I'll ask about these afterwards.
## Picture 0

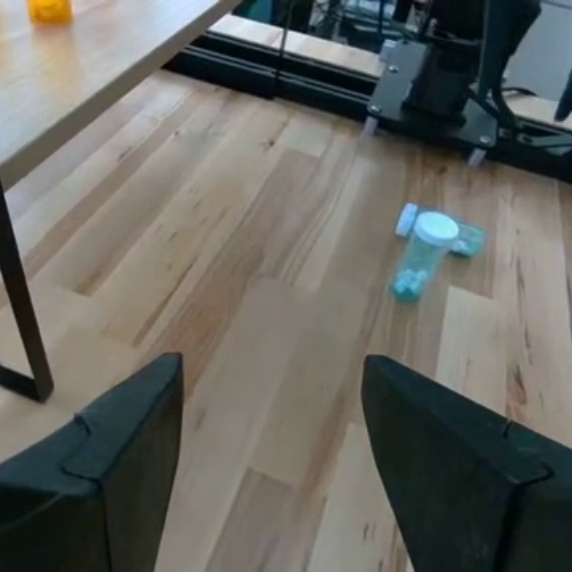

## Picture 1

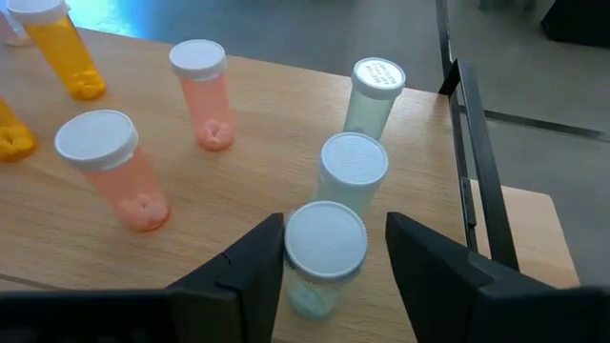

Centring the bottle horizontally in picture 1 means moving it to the right.
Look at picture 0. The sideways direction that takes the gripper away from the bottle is left.
